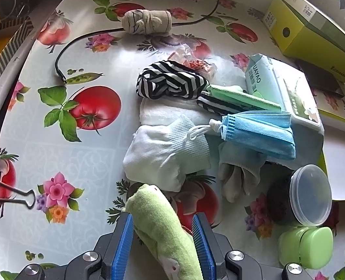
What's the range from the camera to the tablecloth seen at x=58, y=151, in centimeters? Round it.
Around 21 centimeters.
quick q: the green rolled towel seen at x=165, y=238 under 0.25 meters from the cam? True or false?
true
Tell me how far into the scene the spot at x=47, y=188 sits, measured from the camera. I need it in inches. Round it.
Roughly 8 inches from the viewpoint.
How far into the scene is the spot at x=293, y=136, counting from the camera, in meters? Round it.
Maybe 0.21 meters.
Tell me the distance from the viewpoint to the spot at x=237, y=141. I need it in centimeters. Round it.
17 centimeters or so.
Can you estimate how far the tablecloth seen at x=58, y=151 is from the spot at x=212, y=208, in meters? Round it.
Estimated: 0.19 meters.
